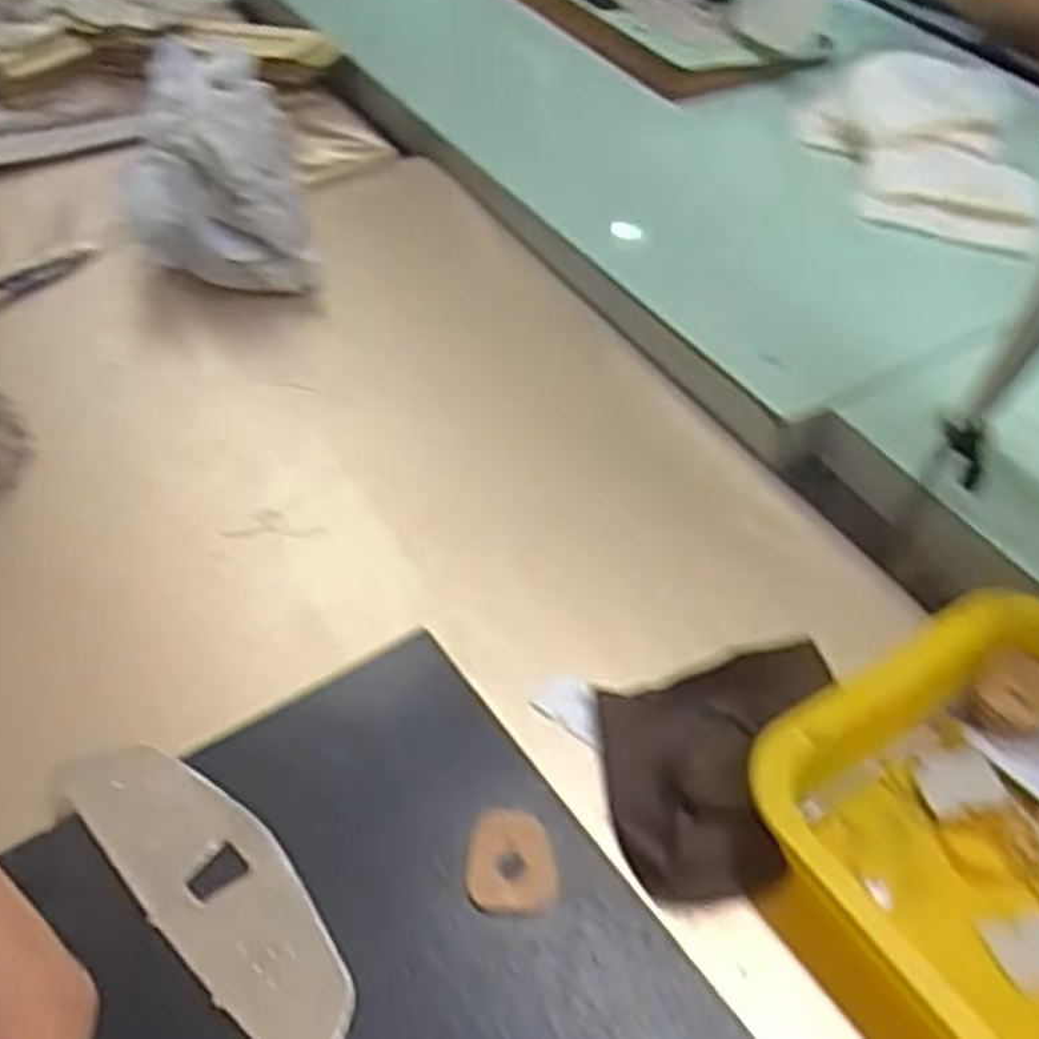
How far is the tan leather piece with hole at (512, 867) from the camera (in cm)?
42.1
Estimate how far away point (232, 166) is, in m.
0.656
